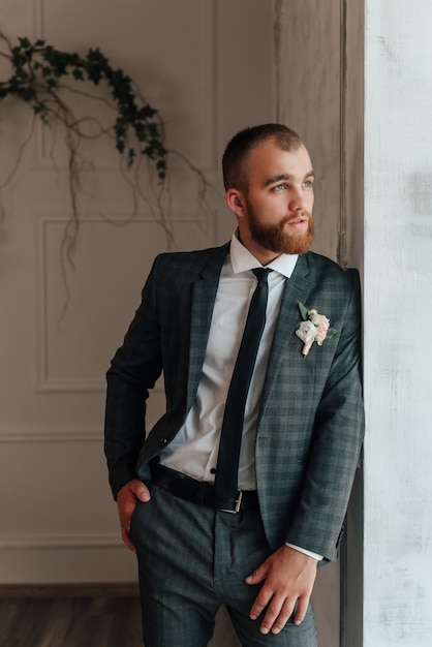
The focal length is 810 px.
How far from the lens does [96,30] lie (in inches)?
134

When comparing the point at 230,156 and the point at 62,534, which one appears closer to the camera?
the point at 230,156

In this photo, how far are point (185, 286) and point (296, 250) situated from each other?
28cm

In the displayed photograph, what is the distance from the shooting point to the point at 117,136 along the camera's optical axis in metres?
3.38

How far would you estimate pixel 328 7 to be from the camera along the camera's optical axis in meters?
2.03

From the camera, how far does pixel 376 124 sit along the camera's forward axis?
1.62 m

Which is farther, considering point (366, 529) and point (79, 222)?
point (79, 222)

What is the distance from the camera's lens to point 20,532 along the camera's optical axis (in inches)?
139

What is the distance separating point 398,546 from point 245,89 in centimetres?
231

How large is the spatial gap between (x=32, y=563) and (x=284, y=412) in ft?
7.61

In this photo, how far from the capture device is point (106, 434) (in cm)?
192

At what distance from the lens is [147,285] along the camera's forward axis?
180 centimetres

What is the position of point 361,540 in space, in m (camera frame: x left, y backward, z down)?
(-0.30, -1.68, 0.45)

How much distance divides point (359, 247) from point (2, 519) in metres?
2.44

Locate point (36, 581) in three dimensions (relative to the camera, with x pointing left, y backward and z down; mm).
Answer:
(783, -3525, 1126)

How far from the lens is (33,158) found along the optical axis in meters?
3.45

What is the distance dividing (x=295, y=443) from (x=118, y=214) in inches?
81.4

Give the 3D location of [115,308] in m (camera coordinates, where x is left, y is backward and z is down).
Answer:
(0.43, -3.47, -0.06)

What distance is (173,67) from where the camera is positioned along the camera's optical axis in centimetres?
343

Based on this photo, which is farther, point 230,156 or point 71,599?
point 71,599

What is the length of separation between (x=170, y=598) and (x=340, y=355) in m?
0.64
